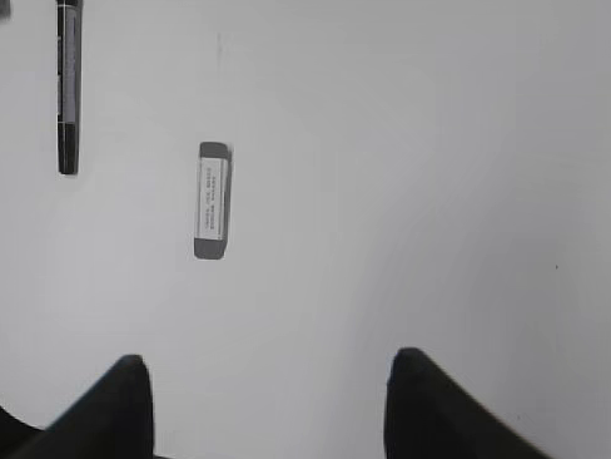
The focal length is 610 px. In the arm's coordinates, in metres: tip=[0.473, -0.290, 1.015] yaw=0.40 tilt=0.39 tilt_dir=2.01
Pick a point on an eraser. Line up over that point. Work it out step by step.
Eraser: at (210, 200)
Spot straight below the gripper: (272, 300)
Error right in the picture ≈ -0.033 m
Error up in the picture ≈ 0.057 m
Picture right, in the arm's axes = (cos(yaw), sin(yaw)) = (cos(0.40), sin(0.40)) = (0.921, 0.389)
Picture up, in the arm's axes = (-sin(yaw), cos(yaw)) = (-0.389, 0.921)
Move = error right × picture right + error up × picture up = -0.033 × (0.921, 0.389) + 0.057 × (-0.389, 0.921) = (-0.053, 0.040) m
Target = tip + move = (0.473, -0.290) + (-0.053, 0.040) = (0.420, -0.250) m
Length of the move = √((-0.053)² + 0.040²) = 0.066 m
Lined up before moving (within 0.02 m)? 0.066 ≥ 0.02, so no
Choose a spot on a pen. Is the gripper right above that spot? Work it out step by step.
Pen: at (69, 79)
Spot straight below the gripper: (272, 300)
Error right in the picture ≈ -0.110 m
Error up in the picture ≈ 0.123 m
Picture right, in the arm's axes = (cos(yaw), sin(yaw)) = (cos(0.40), sin(0.40)) = (0.921, 0.389)
Picture up, in the arm's axes = (-sin(yaw), cos(yaw)) = (-0.389, 0.921)
Move = error right × picture right + error up × picture up = -0.110 × (0.921, 0.389) + 0.123 × (-0.389, 0.921) = (-0.149, 0.070) m
Target = tip + move = (0.473, -0.290) + (-0.149, 0.070) = (0.324, -0.220) m
Length of the move = √((-0.149)² + 0.070²) = 0.165 m
Lined up (within 0.02 m)? 0.165 ≥ 0.02, so no
